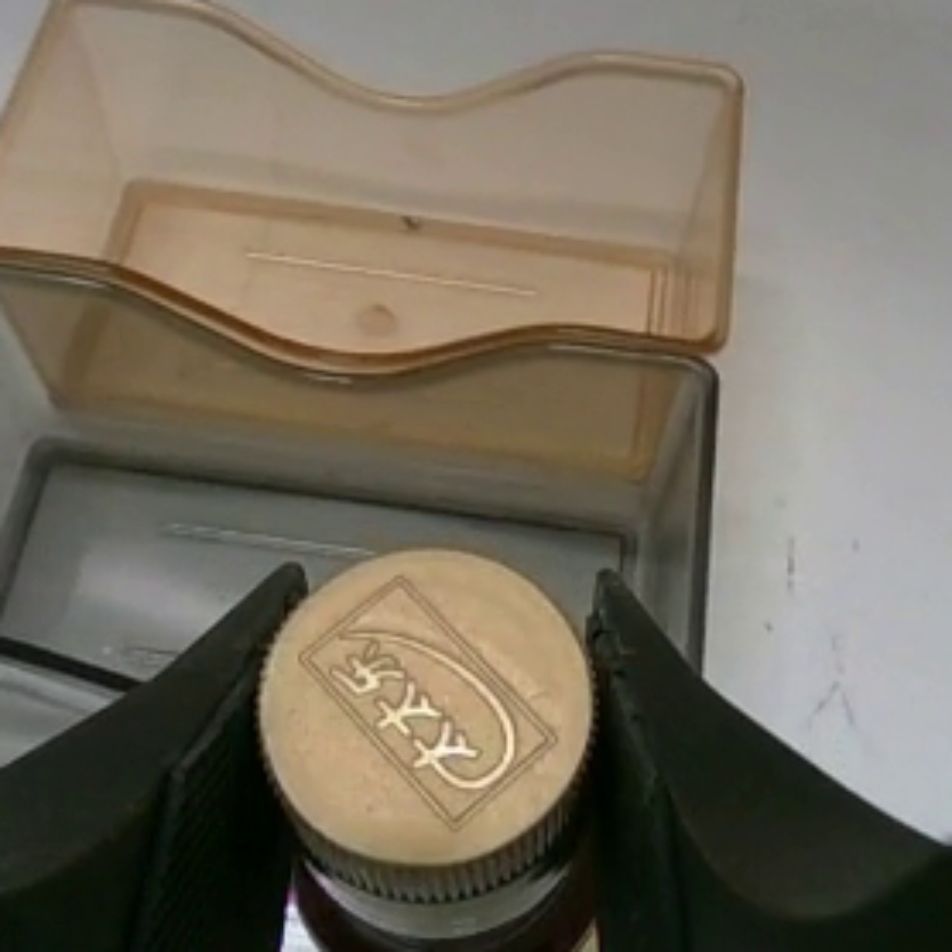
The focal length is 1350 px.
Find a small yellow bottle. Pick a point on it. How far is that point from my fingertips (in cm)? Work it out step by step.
Where the fingertips would meet: pixel (447, 604), depth ≈ 14.9 cm
Small yellow bottle: pixel (422, 690), depth ≈ 11.0 cm
Ahead = object depth - fingertip depth = 11.0 - 14.9 = -3.9 cm
Right of the fingertips ≈ 0.0 cm
Down from the fingertips ≈ 0.3 cm
Total distance = √(ahead² + right² + down²) = √((-3.9)² + 0.0² + 0.3²) = 3.9 cm
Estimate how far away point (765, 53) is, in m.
0.400
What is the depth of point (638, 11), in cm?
40.6
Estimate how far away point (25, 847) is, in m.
0.075
